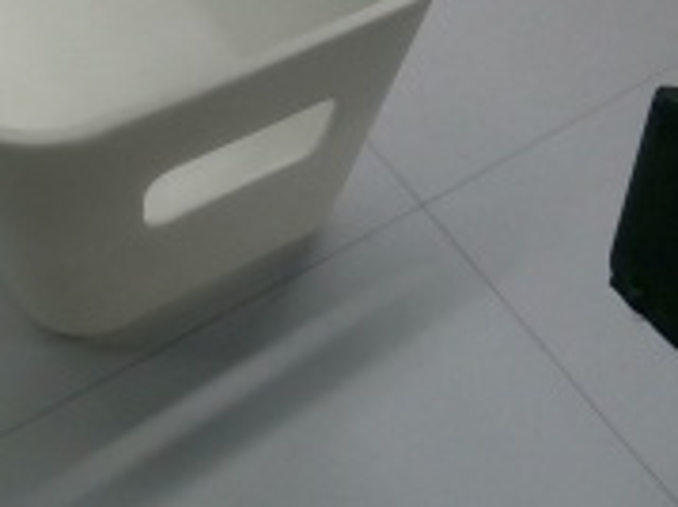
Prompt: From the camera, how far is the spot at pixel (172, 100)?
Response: Approximately 118 mm

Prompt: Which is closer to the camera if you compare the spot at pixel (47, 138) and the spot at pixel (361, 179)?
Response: The spot at pixel (47, 138)

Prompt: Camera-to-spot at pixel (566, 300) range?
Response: Approximately 227 mm

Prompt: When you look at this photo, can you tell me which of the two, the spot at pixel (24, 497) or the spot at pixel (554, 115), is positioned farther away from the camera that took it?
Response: The spot at pixel (554, 115)

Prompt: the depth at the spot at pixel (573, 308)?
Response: Approximately 226 mm

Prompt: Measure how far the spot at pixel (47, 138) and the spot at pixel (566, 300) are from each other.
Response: Approximately 154 mm

